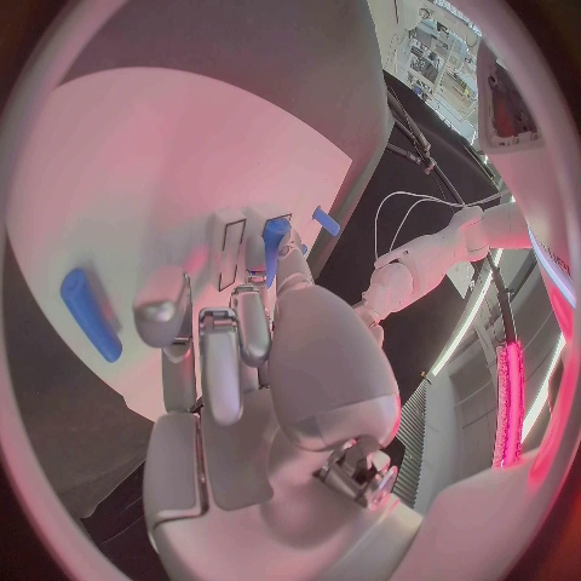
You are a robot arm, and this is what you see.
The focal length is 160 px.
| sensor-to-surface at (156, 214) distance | 6.5 cm |
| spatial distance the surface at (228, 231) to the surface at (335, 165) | 18.9 cm |
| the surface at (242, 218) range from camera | 10.9 cm |
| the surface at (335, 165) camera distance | 20.4 cm |
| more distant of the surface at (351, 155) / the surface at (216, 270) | The surface at (351, 155) |
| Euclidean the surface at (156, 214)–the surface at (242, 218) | 5.8 cm |
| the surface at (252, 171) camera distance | 10.1 cm |
